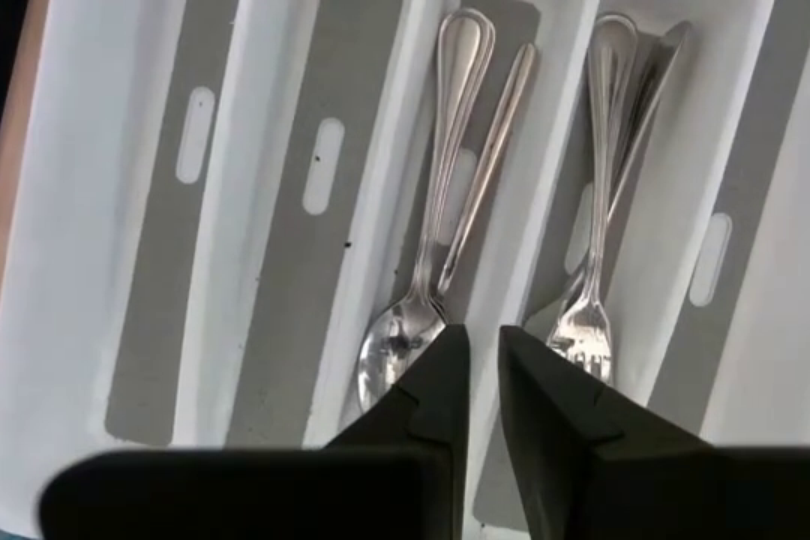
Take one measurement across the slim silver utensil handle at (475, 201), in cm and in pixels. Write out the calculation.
True size ≈ 11.3 cm
Edge pixels: (444, 294), (530, 43)
Size in pixels = √((530 − 444)² + (294 − 43)²) = 265 px
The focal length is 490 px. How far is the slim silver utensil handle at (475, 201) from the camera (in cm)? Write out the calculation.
Depth = focal length × true size / size in pixels = 490 × 11.3 / 265 = 20.9 cm
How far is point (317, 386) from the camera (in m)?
0.207
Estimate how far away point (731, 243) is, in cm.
21.8
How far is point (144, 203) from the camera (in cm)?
21.3
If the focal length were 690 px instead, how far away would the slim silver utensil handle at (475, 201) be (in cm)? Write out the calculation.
Depth = focal length × true size / size in pixels = 690 × 11.3 / 265 = 29.4 cm
